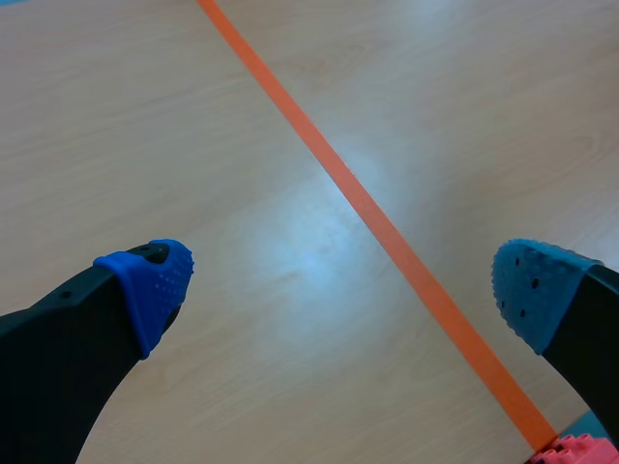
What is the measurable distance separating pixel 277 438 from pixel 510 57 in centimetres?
45.2

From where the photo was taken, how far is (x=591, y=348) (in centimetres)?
8.2

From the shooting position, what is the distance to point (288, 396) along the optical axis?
0.25m

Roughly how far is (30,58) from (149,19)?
133 millimetres

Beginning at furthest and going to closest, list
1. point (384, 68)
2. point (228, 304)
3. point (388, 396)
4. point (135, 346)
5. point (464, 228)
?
point (384, 68) → point (464, 228) → point (228, 304) → point (388, 396) → point (135, 346)

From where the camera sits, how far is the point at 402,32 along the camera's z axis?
442 mm

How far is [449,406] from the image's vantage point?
0.813 feet

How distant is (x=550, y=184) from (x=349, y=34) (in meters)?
0.27

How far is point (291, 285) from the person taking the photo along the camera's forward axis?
28.6 centimetres

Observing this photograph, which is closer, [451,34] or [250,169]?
[250,169]

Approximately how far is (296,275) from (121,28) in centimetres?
36.8

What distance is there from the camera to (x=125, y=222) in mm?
308

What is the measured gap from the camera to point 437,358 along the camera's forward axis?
0.26 meters

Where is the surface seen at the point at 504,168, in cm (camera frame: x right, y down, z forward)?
(17.5, -6.4, 34.5)

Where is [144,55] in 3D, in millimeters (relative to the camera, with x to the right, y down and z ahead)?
(-183, -200, 409)

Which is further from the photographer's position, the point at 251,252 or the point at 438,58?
the point at 438,58

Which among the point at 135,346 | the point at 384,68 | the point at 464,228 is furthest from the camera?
the point at 384,68

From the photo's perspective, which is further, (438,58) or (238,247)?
(438,58)

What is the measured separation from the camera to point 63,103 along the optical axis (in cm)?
37.1

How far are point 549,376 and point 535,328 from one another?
8.17 inches

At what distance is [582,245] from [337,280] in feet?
0.67

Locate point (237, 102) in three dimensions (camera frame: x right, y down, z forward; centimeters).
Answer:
(-7.5, -13.6, 37.8)

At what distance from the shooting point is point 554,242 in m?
0.31
